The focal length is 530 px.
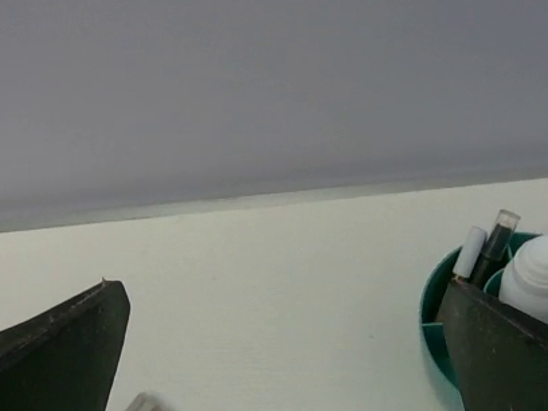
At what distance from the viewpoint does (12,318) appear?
23.55 inches

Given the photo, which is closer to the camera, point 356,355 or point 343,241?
point 356,355

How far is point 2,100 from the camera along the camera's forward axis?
545 millimetres

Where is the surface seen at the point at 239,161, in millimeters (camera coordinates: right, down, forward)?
(-38, -49, 599)

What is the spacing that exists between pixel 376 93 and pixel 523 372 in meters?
0.436

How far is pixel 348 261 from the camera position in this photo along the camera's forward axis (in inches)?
21.18

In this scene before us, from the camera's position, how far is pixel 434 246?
1.718 feet

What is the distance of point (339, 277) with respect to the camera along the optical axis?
1.737 feet

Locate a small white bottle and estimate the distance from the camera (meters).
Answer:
(540,278), 0.306 meters

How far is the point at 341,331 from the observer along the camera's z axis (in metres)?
0.495

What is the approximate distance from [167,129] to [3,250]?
286 millimetres

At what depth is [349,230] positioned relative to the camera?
22.06 inches

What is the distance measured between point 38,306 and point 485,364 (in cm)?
58.4

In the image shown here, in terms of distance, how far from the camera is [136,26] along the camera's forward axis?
463 mm

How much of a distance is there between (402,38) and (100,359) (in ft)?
1.327

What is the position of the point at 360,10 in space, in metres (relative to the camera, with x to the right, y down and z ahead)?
(0.071, -0.160, 0.436)

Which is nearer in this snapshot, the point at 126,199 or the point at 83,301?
the point at 83,301

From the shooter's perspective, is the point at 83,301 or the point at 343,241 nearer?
the point at 83,301
